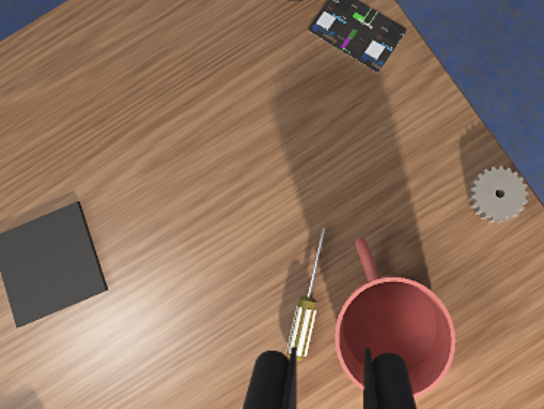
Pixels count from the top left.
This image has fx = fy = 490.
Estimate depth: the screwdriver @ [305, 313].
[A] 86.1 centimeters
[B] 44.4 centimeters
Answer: B
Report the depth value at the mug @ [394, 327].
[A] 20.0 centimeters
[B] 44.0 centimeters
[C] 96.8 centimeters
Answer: B
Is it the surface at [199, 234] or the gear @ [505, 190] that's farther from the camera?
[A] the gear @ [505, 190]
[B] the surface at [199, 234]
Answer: B
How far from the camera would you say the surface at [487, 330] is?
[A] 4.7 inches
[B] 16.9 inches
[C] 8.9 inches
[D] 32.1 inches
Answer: B
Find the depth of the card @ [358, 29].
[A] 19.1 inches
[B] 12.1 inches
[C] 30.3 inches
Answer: A
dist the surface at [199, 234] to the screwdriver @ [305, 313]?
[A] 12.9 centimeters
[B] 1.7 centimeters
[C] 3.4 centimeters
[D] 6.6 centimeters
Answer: A
